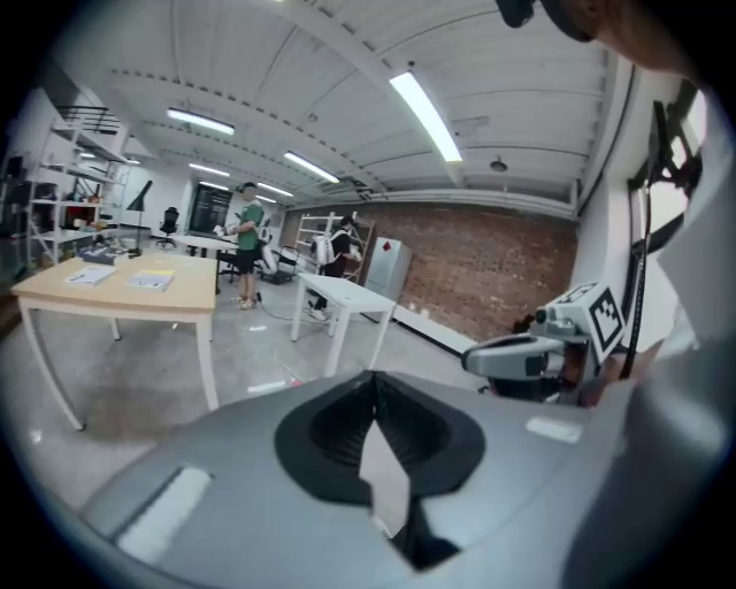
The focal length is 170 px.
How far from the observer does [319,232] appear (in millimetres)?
4753

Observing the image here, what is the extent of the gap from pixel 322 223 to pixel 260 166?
2.522 m

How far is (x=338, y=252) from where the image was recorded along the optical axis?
2.410 m

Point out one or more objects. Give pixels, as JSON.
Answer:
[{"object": "wooden table", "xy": [116, 290]}]

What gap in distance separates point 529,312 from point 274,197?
748.4cm

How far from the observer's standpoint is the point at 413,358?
214.0 cm

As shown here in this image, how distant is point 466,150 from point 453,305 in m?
2.342

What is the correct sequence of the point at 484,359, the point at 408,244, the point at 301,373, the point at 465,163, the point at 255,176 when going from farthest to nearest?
the point at 255,176, the point at 408,244, the point at 465,163, the point at 301,373, the point at 484,359

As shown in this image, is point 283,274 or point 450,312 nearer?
point 450,312

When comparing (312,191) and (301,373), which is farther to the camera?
(312,191)

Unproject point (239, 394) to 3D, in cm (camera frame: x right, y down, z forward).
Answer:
(-89.3, 73.6, 90.8)

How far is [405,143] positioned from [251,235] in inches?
99.18

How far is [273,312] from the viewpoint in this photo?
2254mm

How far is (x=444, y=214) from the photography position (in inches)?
115.27

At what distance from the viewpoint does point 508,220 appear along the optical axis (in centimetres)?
218.4

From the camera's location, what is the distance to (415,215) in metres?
3.340

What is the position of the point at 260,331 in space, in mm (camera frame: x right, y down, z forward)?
(-1208, 498, 1693)

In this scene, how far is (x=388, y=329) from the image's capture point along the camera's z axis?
9.520 feet
